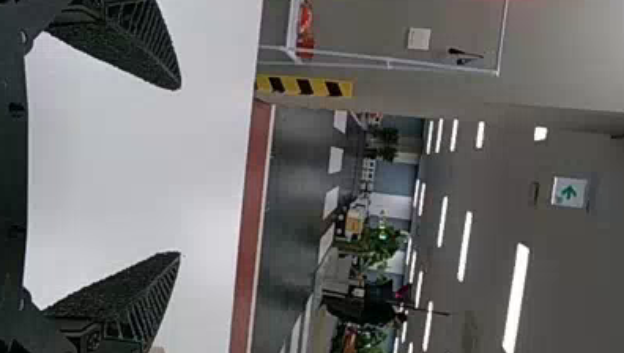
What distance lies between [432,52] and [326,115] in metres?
3.94

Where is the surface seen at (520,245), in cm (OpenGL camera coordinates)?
(238.0, -78.1, -386.1)

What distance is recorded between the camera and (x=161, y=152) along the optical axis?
42.0 cm

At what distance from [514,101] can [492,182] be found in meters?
3.70

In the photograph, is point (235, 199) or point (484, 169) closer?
point (235, 199)

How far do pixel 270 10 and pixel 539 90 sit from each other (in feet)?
5.50

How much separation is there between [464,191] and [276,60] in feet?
19.28

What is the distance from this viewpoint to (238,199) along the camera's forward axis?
0.62 metres

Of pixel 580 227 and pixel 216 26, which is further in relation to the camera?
pixel 580 227

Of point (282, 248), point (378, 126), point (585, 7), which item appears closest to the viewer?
point (585, 7)

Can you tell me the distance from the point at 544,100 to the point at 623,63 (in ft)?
1.37

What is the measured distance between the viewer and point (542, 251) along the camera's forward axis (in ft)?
11.03

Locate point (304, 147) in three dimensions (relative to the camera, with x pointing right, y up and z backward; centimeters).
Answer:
(-9.3, 39.4, -458.9)

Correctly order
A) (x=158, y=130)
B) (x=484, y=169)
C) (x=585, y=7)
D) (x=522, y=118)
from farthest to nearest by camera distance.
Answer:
(x=484, y=169)
(x=522, y=118)
(x=585, y=7)
(x=158, y=130)

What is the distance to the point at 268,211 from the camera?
340.4 cm

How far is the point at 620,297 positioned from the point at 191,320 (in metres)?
2.90

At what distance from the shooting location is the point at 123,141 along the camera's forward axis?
36.3cm

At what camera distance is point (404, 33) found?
6.627 ft

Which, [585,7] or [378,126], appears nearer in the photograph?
[585,7]

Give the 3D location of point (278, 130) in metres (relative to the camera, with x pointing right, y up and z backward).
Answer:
(-0.333, 0.461, -3.372)

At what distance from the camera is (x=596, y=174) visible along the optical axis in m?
2.65

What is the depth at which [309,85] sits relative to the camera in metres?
2.17

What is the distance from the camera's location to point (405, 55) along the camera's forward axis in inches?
79.57
